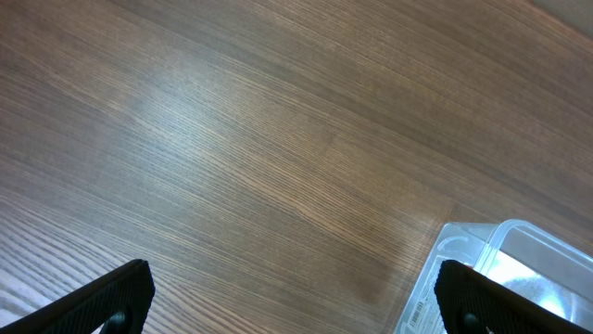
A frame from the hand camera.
How far from the tips of my gripper is the container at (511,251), in mm? Number only.
371
